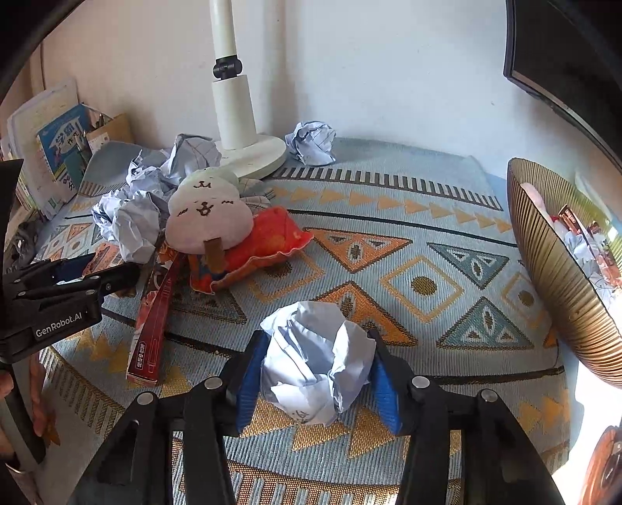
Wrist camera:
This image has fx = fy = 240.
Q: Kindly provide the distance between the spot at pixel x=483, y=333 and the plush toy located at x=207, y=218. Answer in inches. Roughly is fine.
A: They're about 7 inches apart.
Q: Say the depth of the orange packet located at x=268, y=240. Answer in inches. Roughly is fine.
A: About 6 inches.
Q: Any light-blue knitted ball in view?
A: No.
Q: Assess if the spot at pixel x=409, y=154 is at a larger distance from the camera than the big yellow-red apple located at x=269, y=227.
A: This photo doesn't show any big yellow-red apple.
